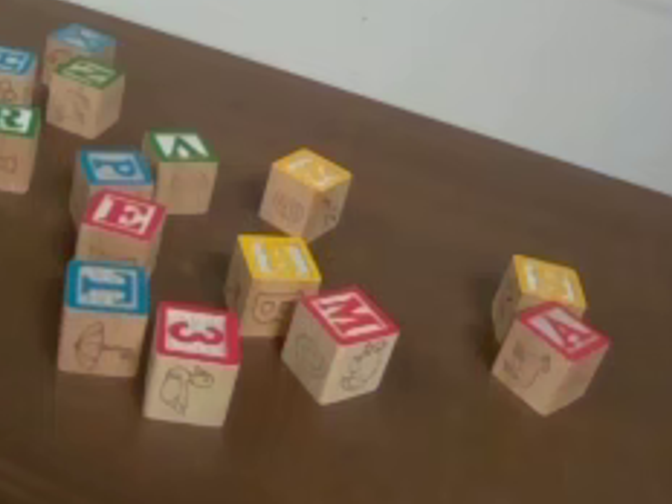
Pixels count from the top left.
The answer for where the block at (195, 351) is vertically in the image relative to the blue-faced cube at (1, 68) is down.
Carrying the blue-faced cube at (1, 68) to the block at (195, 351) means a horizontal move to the right in the frame.
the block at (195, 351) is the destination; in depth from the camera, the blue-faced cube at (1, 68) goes closer
